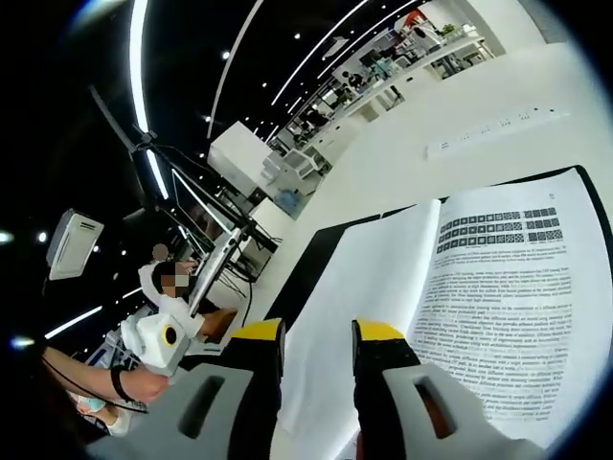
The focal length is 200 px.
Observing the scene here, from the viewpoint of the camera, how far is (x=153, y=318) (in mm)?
173

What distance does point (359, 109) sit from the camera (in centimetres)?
231.3

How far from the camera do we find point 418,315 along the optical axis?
0.141m

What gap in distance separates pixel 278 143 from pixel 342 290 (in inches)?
209.60

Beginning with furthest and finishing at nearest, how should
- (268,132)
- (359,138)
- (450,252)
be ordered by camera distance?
(268,132), (359,138), (450,252)

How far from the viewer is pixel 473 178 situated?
186mm

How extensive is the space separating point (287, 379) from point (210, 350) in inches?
4.50

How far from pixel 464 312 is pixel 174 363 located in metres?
0.304

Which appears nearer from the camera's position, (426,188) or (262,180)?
(426,188)

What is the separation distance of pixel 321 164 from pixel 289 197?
114.7 cm

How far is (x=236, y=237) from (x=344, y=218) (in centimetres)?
27.9

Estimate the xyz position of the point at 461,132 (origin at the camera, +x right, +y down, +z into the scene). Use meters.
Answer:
(0.260, -0.180, 0.254)

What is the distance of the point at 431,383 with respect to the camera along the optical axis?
0.161 ft

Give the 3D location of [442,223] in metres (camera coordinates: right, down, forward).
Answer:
(0.133, -0.011, 0.179)

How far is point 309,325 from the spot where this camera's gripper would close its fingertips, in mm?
140

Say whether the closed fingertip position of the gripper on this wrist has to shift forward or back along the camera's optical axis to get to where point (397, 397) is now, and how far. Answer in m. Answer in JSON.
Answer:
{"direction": "back", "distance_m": 0.079}

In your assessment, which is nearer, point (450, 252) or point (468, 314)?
point (468, 314)

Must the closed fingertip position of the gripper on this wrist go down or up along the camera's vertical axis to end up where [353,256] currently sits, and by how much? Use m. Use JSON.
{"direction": "up", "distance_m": 0.030}

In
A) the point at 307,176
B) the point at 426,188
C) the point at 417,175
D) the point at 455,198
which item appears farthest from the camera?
the point at 307,176

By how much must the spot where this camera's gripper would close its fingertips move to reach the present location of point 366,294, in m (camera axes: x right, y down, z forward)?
(0.053, 0.005, 0.086)

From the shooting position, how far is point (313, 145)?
9.278 feet

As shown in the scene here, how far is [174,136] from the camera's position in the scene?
2.808m

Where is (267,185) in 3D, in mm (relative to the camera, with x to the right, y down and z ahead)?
(-1013, -1058, 4207)

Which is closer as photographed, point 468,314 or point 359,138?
point 468,314

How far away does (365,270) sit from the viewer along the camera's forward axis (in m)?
0.242

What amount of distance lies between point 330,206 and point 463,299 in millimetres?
404

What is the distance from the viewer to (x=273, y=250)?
711mm
